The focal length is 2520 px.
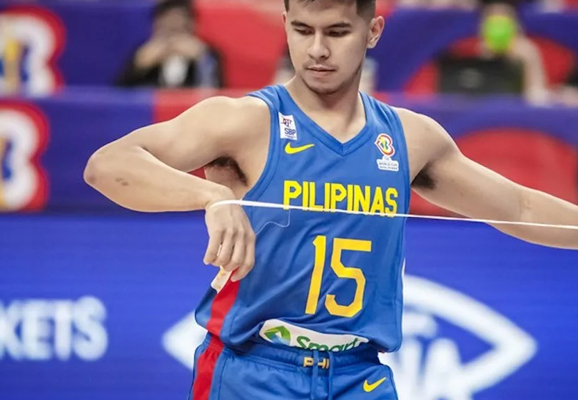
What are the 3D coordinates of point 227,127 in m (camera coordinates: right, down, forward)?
(-0.16, -0.18, 6.41)

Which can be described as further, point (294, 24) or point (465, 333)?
point (465, 333)

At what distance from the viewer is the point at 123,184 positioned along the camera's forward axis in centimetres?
586

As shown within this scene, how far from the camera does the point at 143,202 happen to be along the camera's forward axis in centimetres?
586

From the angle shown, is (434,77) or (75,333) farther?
(434,77)

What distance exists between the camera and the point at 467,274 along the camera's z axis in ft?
44.5

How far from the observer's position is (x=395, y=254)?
6.80m

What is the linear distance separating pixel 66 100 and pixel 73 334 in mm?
1507

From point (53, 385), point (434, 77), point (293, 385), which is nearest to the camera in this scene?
point (293, 385)

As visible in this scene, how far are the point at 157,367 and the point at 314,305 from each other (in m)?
7.02

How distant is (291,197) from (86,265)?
23.1 feet

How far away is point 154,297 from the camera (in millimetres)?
13451

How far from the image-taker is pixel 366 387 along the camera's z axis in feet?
21.6

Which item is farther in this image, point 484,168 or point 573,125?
point 573,125

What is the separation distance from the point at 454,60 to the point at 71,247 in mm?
3591

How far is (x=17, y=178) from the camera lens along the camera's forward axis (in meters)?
14.1

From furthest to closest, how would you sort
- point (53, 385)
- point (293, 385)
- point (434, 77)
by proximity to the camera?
1. point (434, 77)
2. point (53, 385)
3. point (293, 385)

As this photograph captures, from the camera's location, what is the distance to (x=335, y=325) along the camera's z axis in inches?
256

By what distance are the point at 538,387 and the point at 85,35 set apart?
19.6 feet

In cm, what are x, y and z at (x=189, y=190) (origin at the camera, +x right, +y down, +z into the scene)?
(-23, -2, 571)

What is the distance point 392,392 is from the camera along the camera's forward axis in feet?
22.1

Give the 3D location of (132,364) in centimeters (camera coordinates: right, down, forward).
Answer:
(-83, 87, 1340)

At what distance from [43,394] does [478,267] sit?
2.42 metres
